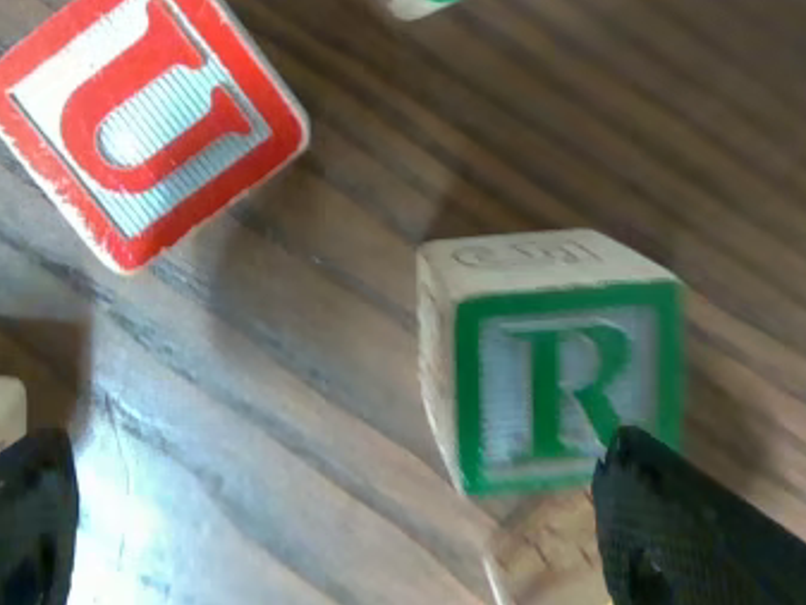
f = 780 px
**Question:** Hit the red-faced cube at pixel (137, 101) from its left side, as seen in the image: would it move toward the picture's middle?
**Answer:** yes

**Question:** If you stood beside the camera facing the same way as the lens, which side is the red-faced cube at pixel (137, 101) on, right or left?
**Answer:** left

